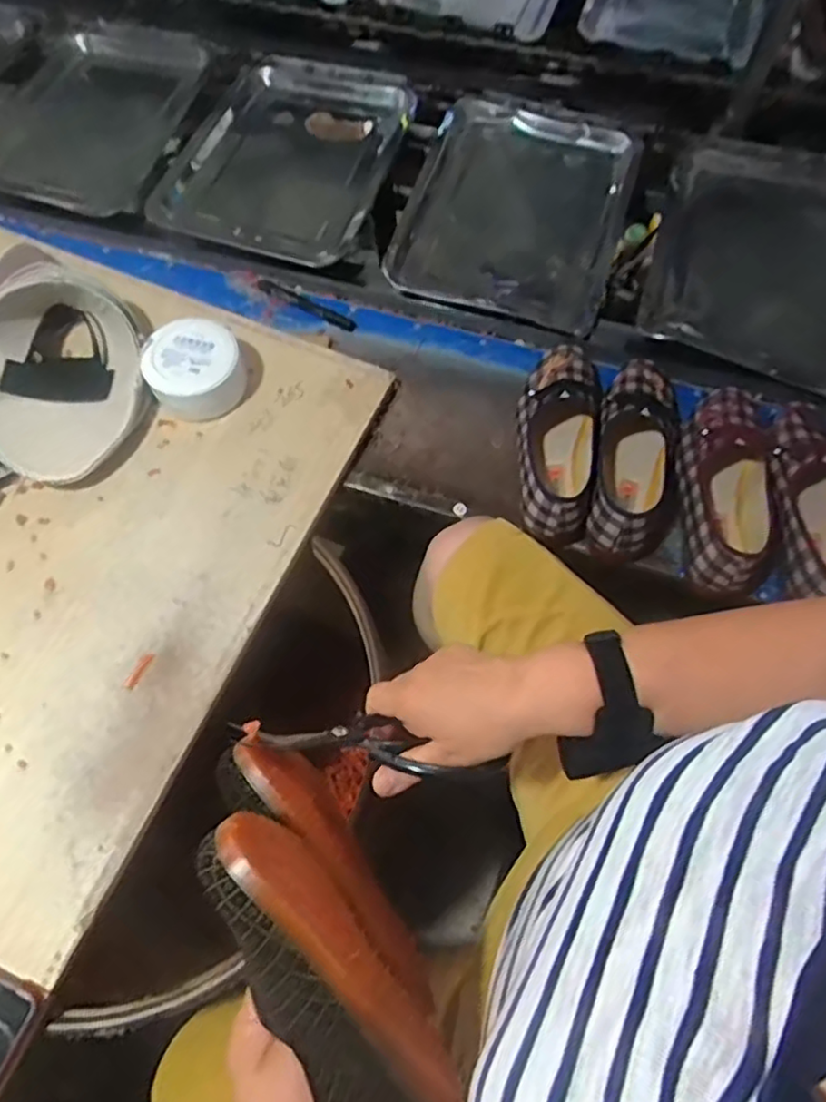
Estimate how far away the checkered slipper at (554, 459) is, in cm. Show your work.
Opposite edges: (570, 345), (550, 548)
Physical size across the view ≈ 21.5 cm
Size in pixels = √((570 - 550)² + (548 - 345)²) = 204 px
Focal length ≈ 640 px
Depth = focal length · physical size / size in pixels = 640 · 21.5 / 204 = 67.5 cm
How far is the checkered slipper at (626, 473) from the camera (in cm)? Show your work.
Opposite edges: (650, 362), (625, 561)
Physical size across the view ≈ 20.9 cm
Size in pixels = √((650 - 625)² + (561 - 362)²) = 201 px
Depth = focal length · physical size / size in pixels = 640 · 20.9 / 201 = 66.5 cm
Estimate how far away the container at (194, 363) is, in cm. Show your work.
Opposite edges: (140, 370), (246, 370)
Physical size across the view ≈ 11.7 cm
Size in pixels = 246 - 140 = 106 px
Depth = focal length · physical size / size in pixels = 640 · 11.7 / 106 = 70.6 cm
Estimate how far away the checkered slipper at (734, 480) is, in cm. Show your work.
Opposite edges: (721, 388), (732, 597)
Physical size across the view ≈ 21.1 cm
Size in pixels = √((732 - 721)² + (597 - 388)²) = 209 px
Depth = focal length · physical size / size in pixels = 640 · 21.1 / 209 = 64.6 cm
